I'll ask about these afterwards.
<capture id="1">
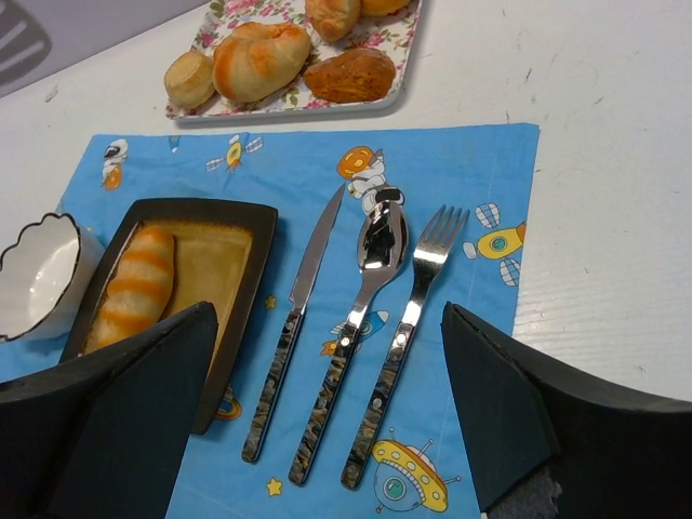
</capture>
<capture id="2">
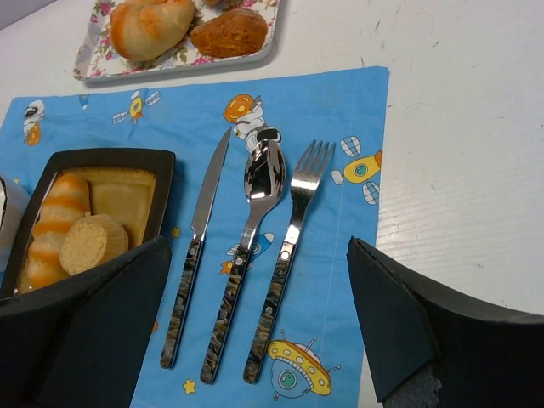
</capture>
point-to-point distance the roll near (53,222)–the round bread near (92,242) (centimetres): 7
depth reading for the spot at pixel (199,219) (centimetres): 32
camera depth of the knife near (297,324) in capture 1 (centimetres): 33
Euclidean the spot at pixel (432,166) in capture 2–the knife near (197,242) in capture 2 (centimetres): 21
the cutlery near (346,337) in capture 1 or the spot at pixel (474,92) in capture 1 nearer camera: cutlery near (346,337) in capture 1
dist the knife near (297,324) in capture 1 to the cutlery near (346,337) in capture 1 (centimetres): 5
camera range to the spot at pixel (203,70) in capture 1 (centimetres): 46
